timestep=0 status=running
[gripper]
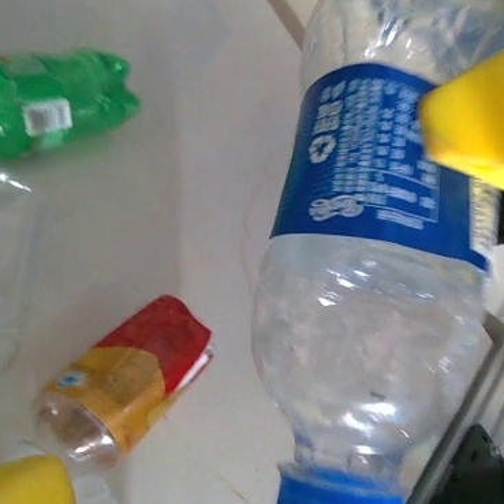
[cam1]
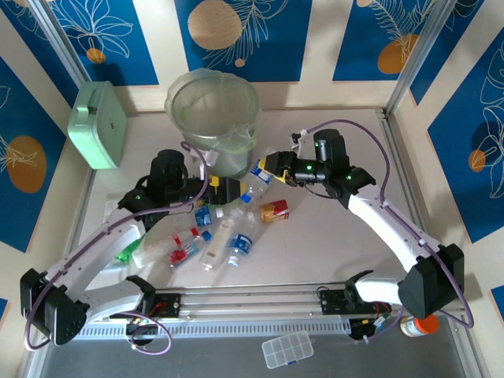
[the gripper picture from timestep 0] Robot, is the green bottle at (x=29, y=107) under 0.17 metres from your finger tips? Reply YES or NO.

NO

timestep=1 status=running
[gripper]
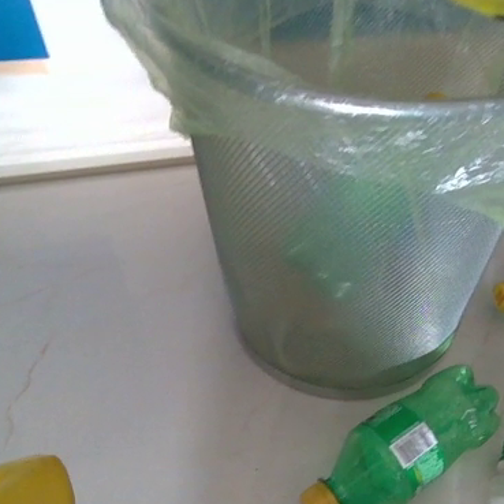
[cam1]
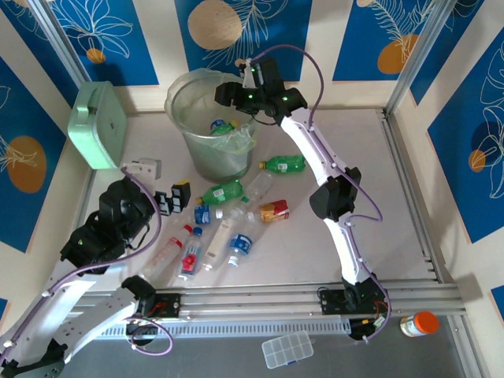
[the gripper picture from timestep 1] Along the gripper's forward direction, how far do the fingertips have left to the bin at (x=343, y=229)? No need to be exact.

0.20 metres

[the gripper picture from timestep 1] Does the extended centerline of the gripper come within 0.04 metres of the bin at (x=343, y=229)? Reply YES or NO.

YES

